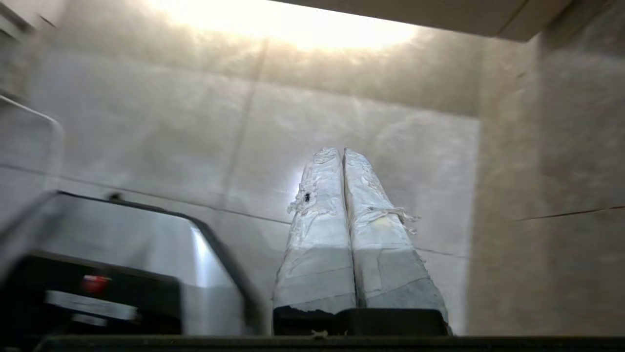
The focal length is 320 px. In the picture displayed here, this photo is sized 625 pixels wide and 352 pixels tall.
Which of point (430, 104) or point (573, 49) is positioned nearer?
point (573, 49)

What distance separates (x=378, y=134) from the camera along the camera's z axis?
702 mm

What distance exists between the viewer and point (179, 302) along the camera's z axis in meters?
0.435

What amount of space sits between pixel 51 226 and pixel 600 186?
0.725 m

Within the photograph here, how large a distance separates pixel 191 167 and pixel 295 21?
0.425m

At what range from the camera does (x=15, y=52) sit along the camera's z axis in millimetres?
716

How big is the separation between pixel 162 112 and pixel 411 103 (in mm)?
566

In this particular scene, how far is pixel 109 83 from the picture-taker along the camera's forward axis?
734mm

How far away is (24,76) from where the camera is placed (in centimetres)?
72.6

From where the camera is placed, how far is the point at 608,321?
348 mm

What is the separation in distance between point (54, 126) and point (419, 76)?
0.842 meters

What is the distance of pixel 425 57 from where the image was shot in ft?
2.416

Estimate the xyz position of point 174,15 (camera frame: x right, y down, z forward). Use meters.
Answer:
(-0.346, -0.398, 0.769)

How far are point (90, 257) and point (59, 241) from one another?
5.2 cm

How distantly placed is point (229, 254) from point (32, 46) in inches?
26.61

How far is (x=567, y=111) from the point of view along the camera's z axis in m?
0.458

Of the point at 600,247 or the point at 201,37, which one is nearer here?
the point at 600,247

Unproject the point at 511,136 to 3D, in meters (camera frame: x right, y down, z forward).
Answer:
(0.363, -0.077, 0.583)

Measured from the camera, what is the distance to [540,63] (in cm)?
53.9

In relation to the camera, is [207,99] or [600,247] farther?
[207,99]

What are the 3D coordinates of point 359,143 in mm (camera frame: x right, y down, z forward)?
(97, -77, 697)
